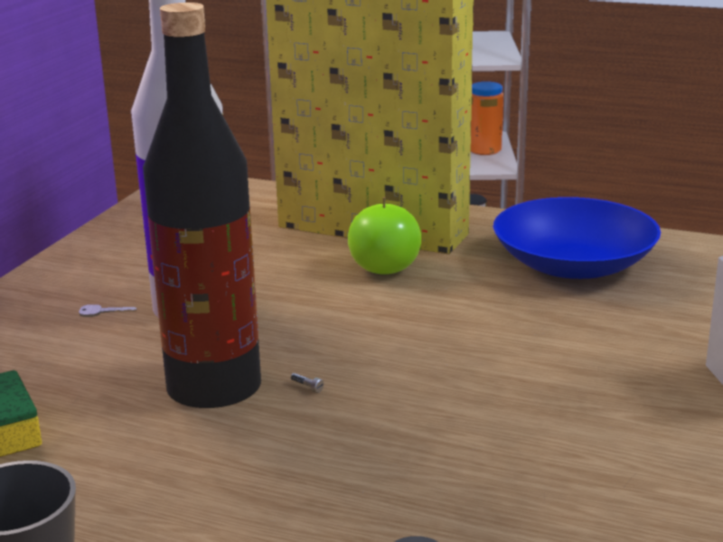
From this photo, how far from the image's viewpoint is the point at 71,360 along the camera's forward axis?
3.189ft

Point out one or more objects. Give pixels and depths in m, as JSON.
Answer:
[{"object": "bowl", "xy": [576, 236], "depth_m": 1.169}, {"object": "key", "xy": [98, 310], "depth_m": 1.051}]

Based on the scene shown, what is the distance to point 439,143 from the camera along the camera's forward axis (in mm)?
1109

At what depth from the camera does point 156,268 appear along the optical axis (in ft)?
2.85

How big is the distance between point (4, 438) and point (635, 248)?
0.61 m

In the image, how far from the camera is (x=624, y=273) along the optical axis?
110.5 centimetres

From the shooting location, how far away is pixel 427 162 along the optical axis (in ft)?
3.68

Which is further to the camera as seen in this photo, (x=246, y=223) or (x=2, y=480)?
(x=246, y=223)

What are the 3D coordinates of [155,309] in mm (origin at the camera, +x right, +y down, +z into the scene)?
(-184, 34, 1041)

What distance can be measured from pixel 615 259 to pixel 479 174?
1497mm

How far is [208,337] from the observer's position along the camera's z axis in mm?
873

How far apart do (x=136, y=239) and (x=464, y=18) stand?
405mm

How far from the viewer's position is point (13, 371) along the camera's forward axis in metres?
0.89

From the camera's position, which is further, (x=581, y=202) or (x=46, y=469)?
(x=581, y=202)

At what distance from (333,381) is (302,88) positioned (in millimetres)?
347

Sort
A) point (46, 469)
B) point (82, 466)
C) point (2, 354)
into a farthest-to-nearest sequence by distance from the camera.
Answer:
point (2, 354)
point (82, 466)
point (46, 469)

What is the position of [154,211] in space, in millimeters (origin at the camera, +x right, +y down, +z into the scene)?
(-150, -43, 844)

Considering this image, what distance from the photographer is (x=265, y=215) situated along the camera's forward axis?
4.127 feet
